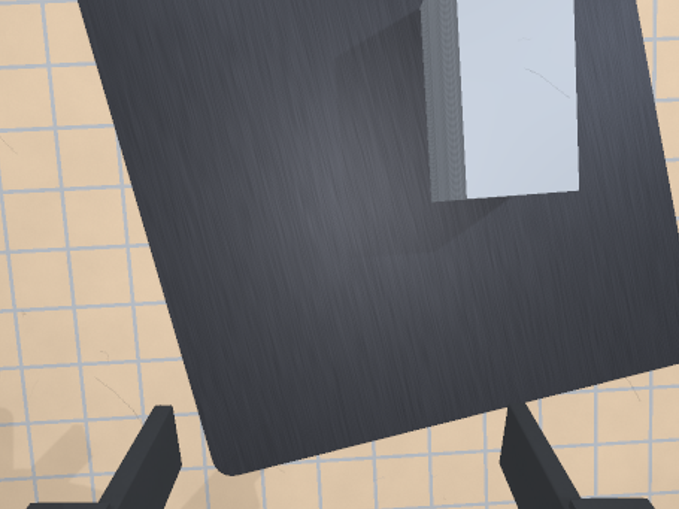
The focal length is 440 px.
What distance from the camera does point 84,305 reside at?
0.745ft

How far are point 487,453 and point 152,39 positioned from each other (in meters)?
0.269

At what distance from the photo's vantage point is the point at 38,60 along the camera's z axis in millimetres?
215

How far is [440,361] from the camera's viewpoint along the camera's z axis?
0.230m

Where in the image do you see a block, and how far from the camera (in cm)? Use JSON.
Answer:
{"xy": [500, 79], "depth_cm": 15.8}

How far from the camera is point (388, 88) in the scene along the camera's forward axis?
217mm

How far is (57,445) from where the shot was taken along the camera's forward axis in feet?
0.768

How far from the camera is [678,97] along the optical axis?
21.9cm

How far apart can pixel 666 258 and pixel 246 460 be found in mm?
241

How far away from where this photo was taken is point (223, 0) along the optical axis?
0.696 ft

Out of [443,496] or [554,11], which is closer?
[554,11]

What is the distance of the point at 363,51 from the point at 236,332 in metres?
0.153

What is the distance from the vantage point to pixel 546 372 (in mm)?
231

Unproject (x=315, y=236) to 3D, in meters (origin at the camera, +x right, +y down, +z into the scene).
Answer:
(-0.012, -0.009, 0.224)

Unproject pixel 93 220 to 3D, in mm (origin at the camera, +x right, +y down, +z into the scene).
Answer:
(-123, -17, 223)

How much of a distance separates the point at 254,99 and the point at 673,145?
0.694 feet
